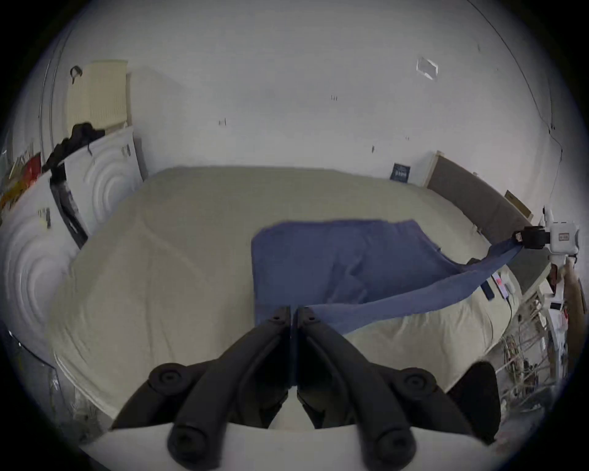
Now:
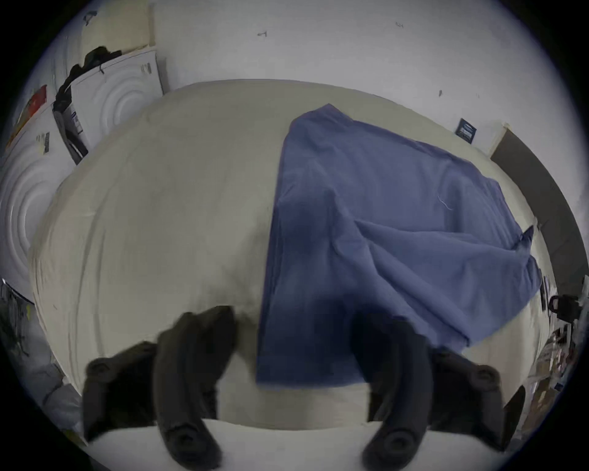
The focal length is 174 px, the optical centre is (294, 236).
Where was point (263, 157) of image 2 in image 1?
[243, 272]
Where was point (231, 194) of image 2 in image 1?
[233, 296]
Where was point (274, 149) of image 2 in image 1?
[247, 265]
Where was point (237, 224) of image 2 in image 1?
[240, 310]
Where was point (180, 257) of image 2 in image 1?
[218, 327]
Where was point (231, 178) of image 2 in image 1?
[230, 287]
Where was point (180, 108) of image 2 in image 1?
[169, 210]
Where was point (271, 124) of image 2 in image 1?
[241, 241]
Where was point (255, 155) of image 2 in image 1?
[238, 270]
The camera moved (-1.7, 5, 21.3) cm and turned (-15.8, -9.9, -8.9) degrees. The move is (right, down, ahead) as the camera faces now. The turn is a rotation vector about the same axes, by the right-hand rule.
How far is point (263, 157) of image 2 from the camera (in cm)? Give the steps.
Same point in image 1: (243, 272)
Lens distortion: too large to triangulate
Depth by eye ≈ 18.4 cm
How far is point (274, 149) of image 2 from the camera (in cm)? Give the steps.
Same point in image 1: (247, 265)
Lens distortion: too large to triangulate
Depth by eye ≈ 19.4 cm
